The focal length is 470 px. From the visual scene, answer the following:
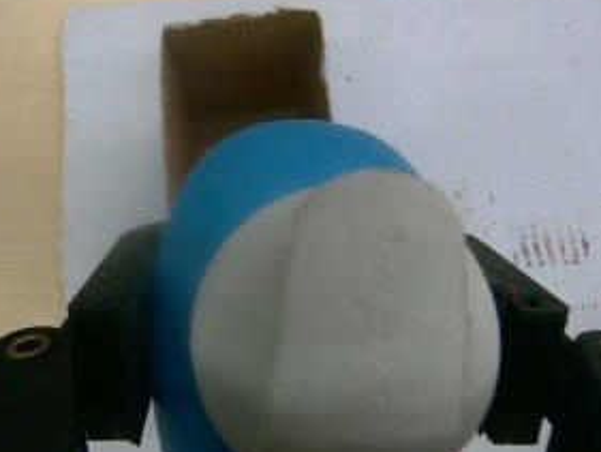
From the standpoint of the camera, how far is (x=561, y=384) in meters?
0.077

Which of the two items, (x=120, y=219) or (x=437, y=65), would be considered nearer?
(x=120, y=219)

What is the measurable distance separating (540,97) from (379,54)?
15.8 centimetres

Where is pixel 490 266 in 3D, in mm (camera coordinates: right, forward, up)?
(36, 93, -8)

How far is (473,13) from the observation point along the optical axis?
471 mm

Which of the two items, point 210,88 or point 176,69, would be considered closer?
point 176,69

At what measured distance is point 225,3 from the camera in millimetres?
459

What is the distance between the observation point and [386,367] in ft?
0.184

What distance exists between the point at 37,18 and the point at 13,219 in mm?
209

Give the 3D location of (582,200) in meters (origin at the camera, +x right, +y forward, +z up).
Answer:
(0.260, 0.461, 0.024)

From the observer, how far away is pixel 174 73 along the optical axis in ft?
1.036

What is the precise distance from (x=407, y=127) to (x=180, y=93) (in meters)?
0.219

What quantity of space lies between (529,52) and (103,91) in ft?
1.364

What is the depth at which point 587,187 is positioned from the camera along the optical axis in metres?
0.463

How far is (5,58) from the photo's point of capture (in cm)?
44.3

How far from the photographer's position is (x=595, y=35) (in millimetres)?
481

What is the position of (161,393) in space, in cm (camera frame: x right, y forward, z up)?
(-2.4, 7.8, -2.9)

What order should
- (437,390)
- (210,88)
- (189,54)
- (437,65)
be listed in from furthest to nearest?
1. (437,65)
2. (210,88)
3. (189,54)
4. (437,390)

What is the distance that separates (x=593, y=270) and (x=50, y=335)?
494mm

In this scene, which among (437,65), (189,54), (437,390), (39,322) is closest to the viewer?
(437,390)

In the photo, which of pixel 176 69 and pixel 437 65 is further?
pixel 437 65

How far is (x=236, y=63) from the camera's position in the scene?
0.336 metres

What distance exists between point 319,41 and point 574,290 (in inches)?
13.21
